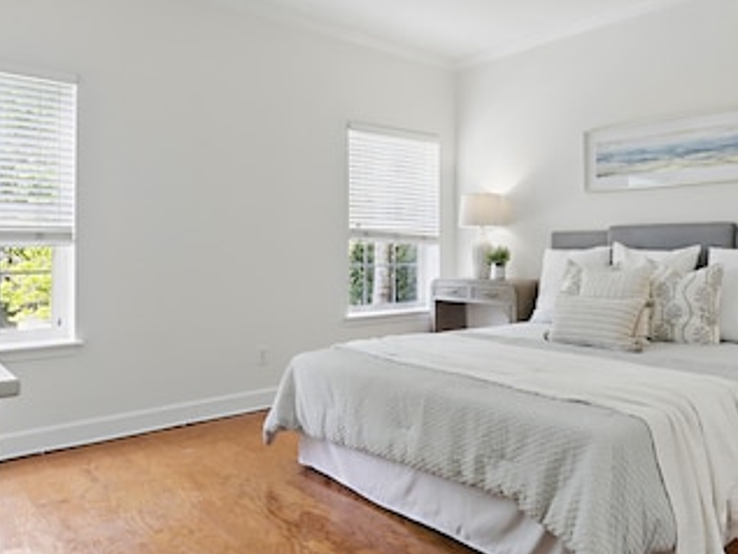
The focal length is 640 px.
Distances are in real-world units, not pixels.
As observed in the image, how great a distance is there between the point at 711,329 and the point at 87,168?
3.49m

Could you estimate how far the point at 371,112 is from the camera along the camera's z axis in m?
4.97

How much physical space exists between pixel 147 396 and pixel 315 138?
1.98 m

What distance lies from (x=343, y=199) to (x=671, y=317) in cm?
261

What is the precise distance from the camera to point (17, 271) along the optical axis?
12.9 feet

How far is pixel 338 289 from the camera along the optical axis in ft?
16.0

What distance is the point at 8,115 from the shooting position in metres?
3.78

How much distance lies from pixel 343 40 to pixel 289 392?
2767mm

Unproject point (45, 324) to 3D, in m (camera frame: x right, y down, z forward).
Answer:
(-1.69, 0.25, 4.02)

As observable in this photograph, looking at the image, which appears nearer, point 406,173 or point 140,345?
point 140,345

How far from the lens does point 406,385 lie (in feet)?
8.30

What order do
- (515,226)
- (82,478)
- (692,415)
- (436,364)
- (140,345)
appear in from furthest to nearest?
1. (515,226)
2. (140,345)
3. (82,478)
4. (436,364)
5. (692,415)

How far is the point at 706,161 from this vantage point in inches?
138

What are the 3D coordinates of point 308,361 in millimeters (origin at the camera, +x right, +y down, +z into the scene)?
(-245, 391, 3140)

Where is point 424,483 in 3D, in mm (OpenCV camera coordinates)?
(236, 791, 2502)

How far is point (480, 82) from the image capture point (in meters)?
5.18

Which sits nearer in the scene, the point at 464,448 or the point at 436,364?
the point at 464,448

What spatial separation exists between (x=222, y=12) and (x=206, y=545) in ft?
10.5

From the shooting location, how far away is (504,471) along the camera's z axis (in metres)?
2.03

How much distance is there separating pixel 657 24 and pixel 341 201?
2.54 meters

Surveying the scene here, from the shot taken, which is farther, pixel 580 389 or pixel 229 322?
pixel 229 322

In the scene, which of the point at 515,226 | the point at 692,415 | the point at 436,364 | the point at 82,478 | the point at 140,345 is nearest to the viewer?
the point at 692,415

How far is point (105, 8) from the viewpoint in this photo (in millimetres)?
3971
